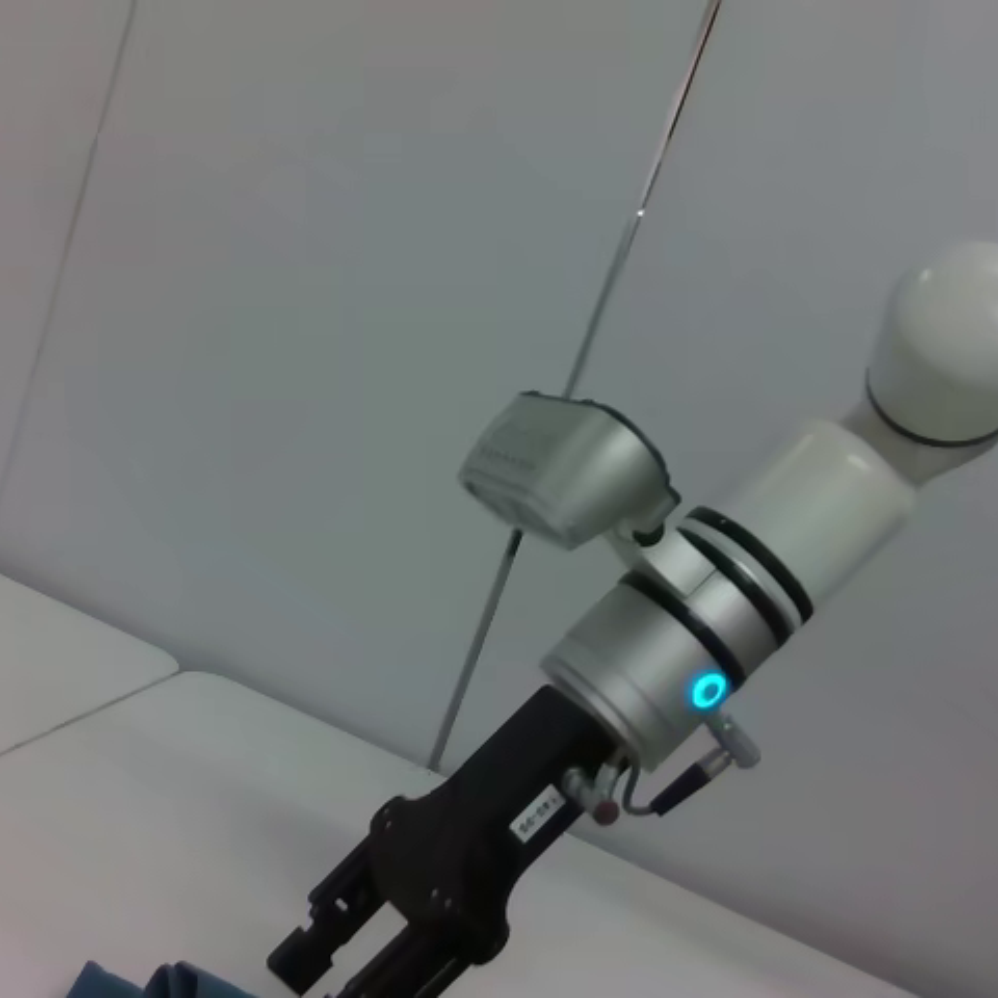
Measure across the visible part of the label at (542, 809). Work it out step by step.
Physical size ~ 2.2 cm
Edge pixels: (517, 834), (560, 792)
Apparent size = sqrt((560 - 517)**2 + (834 - 792)**2) = 60 px
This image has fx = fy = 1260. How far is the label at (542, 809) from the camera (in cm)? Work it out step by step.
Distance = focal length * physical size / apparent size = 1260 * 2.2 / 60 = 46.2 cm
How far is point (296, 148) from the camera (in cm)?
86.4
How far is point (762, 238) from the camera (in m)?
0.773
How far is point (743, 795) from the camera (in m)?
0.809
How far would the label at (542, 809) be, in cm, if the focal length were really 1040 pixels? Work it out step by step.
Distance = focal length * physical size / apparent size = 1040 * 2.2 / 60 = 38.1 cm
